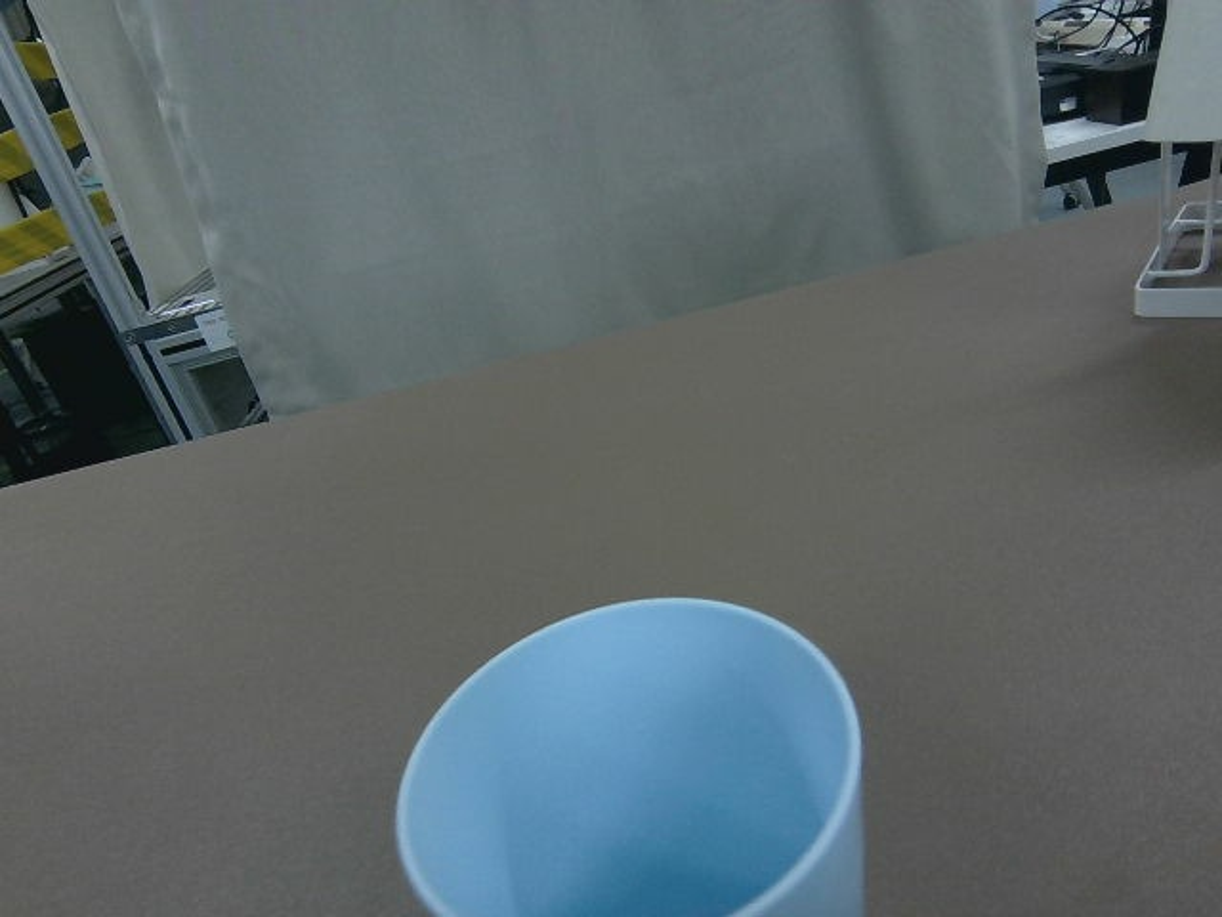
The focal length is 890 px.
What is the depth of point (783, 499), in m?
0.35
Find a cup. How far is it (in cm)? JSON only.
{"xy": [655, 755], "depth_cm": 18.4}
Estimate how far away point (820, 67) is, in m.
1.03
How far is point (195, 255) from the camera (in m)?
1.30
